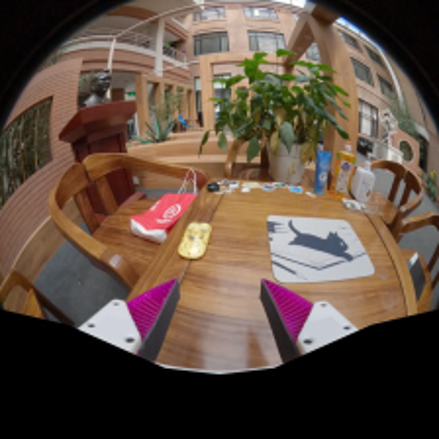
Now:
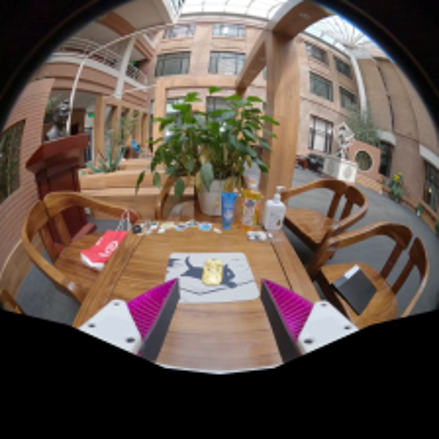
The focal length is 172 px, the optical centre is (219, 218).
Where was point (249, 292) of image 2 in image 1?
[366, 267]
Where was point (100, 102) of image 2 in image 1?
[141, 80]
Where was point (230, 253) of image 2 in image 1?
[334, 220]
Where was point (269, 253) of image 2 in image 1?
[368, 225]
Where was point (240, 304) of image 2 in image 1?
[360, 281]
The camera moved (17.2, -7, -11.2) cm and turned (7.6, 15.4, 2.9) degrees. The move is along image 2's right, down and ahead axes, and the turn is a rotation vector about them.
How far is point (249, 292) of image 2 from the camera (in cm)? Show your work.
Match in image 1: (366, 267)
Lens distortion: too large to triangulate
Depth ≈ 43.5 cm
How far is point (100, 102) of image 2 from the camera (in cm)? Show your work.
Match in image 1: (141, 80)
Lens distortion: too large to triangulate
Depth ≈ 338.6 cm
